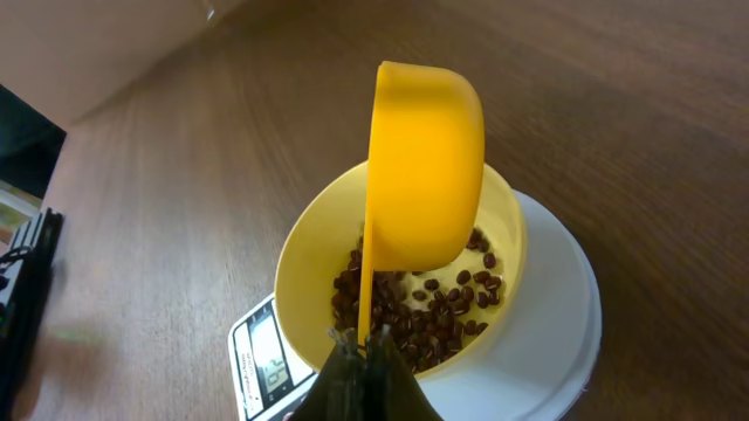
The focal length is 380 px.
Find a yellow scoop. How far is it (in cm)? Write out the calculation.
Pixel: (425, 171)
Endpoints: (366, 202), (475, 212)
Apparent span = √((475 - 366)² + (212 - 202)²) = 109 px
Physical span ≈ 3.3 cm
Distance = focal length · physical span / apparent span = 380 · 3.3 / 109 = 11.5 cm
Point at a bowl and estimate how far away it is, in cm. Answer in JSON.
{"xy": [325, 232], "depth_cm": 21.5}
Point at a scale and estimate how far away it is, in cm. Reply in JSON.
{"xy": [521, 384], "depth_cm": 16.1}
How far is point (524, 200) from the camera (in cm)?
21.1
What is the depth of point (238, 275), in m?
0.33
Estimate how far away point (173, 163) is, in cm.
49.9
